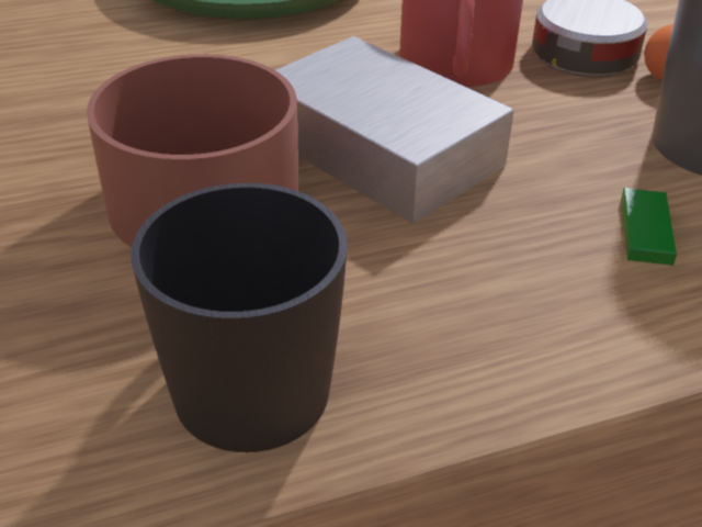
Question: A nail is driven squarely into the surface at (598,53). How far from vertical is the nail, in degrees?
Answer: 90

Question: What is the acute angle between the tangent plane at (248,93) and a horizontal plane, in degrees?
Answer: 90

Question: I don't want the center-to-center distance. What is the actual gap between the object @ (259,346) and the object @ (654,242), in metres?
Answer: 0.192

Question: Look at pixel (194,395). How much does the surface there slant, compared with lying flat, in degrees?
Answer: 85

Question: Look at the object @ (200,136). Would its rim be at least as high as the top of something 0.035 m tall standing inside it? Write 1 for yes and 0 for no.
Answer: 1

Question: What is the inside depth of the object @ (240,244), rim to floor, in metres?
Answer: 0.085

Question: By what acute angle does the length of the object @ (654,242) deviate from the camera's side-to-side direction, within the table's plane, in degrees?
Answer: 80

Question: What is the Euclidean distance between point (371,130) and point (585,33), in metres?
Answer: 0.224

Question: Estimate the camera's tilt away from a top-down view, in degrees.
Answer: 50

